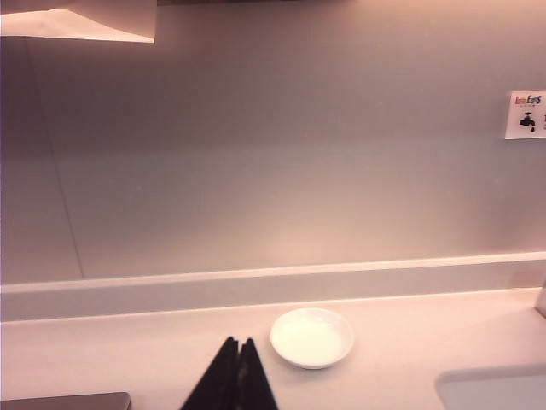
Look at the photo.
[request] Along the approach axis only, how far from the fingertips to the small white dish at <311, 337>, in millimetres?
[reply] Approximately 274 millimetres.
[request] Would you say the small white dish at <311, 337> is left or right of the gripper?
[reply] From what I can see, right.
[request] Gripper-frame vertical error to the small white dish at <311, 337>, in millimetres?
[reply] Shift 325 millimetres down.
